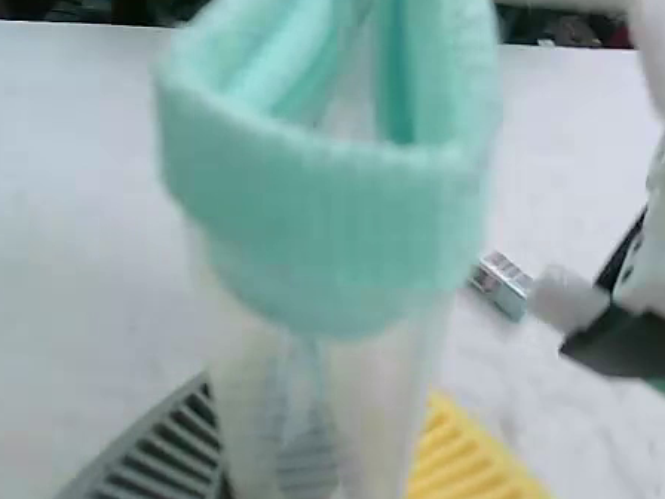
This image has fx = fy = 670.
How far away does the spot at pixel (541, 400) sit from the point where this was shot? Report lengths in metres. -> 0.299 m
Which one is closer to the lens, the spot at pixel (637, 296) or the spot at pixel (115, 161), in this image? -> the spot at pixel (637, 296)
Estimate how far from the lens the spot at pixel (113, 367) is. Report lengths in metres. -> 0.282 m
